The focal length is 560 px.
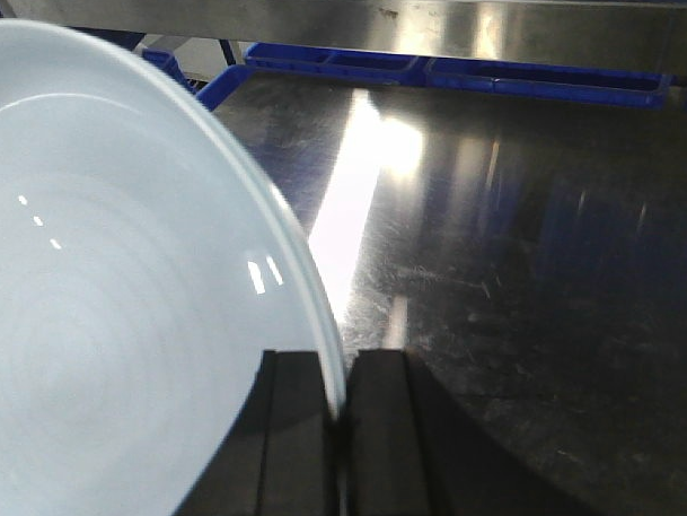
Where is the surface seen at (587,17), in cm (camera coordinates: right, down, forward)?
(19.6, -19.4, 45.0)

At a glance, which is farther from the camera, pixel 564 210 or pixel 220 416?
pixel 564 210

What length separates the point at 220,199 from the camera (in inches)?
5.72

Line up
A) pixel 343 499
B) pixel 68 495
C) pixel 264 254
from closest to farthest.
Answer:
pixel 343 499 < pixel 264 254 < pixel 68 495

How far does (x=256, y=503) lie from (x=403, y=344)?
0.331 m

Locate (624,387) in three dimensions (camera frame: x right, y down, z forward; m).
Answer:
(0.170, 0.078, 0.347)

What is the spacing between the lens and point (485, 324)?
0.397 meters

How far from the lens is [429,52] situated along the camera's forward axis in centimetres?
51.3

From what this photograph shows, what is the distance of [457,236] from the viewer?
463mm

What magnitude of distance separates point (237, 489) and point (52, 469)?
14.4 cm

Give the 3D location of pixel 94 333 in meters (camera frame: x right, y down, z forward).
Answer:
(-0.079, 0.024, 0.180)

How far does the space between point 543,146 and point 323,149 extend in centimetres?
21.9

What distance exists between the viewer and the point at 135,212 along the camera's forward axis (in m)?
0.170

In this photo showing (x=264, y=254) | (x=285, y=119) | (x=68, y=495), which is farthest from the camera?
(x=285, y=119)

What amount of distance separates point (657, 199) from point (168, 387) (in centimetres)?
41.5

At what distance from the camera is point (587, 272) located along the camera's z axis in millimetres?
413

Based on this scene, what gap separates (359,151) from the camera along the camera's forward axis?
1.891 feet

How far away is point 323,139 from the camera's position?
1.986ft

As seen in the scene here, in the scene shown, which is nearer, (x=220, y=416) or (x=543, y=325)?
(x=220, y=416)

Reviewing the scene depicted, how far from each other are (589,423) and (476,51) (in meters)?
0.324

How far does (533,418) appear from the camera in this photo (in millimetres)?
344

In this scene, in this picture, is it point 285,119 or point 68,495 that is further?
point 285,119
